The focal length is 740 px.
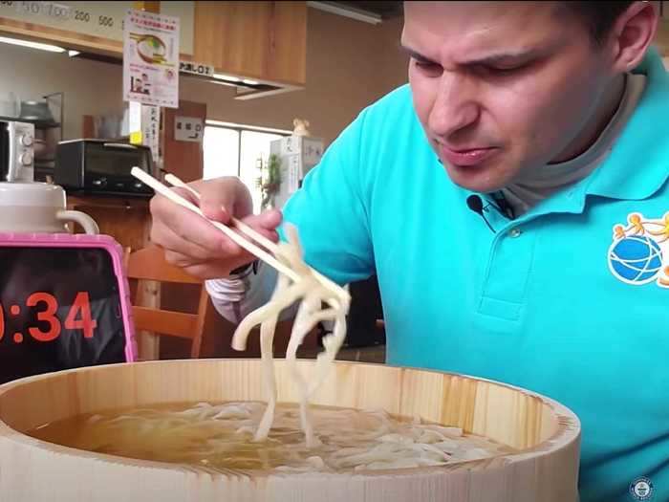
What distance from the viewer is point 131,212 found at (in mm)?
1982

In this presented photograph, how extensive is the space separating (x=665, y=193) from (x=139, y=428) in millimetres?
693

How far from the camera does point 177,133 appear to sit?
12.9 feet

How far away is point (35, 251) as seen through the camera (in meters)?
0.90

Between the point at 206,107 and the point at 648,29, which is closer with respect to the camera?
the point at 648,29

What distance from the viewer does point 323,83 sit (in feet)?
21.6

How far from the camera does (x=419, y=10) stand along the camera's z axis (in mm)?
400

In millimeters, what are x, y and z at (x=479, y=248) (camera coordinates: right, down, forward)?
(199, -4, 1011)

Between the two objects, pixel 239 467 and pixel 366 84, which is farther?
pixel 366 84

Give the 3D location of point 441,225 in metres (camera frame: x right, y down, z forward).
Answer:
(0.15, -0.04, 1.06)

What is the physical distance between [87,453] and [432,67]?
1.40 feet

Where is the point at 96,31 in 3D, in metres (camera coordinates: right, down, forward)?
(-0.37, -0.34, 1.14)

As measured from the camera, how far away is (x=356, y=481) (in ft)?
1.34

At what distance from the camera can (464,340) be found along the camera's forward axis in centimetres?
101

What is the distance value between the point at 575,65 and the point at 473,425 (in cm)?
36

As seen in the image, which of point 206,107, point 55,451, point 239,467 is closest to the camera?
point 55,451

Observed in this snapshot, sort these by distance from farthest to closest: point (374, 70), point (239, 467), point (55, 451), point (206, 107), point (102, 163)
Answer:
1. point (374, 70)
2. point (206, 107)
3. point (102, 163)
4. point (239, 467)
5. point (55, 451)

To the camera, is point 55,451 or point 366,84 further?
point 366,84

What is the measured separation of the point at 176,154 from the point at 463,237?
294 cm

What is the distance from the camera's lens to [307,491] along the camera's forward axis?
1.32 ft

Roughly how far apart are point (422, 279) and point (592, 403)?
0.28m

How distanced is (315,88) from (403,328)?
19.1ft

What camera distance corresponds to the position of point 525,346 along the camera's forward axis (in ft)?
3.18
